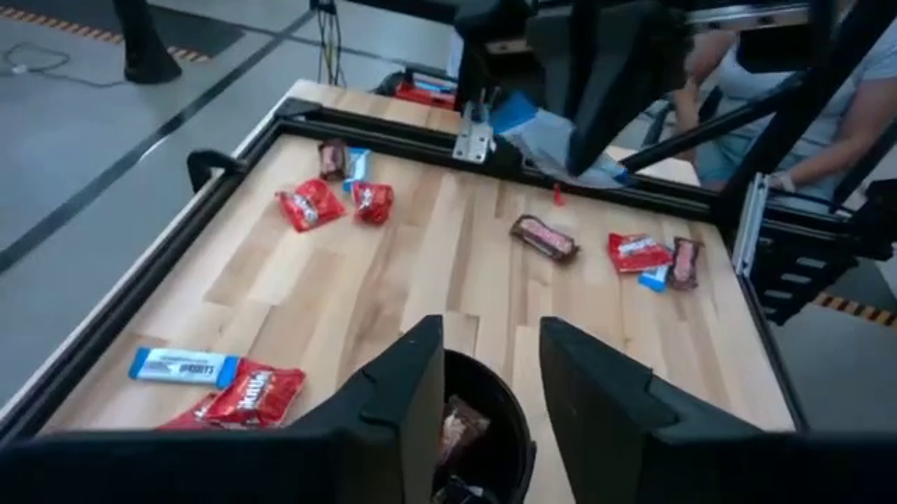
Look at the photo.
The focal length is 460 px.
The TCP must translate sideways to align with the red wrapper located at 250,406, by 19.0 cm to the left.
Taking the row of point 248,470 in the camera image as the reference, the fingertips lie above it.
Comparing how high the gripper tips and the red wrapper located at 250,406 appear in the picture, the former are higher.
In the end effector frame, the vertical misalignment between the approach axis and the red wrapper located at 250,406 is 20.6 cm down.
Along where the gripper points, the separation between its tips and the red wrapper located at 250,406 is 23.3 cm.
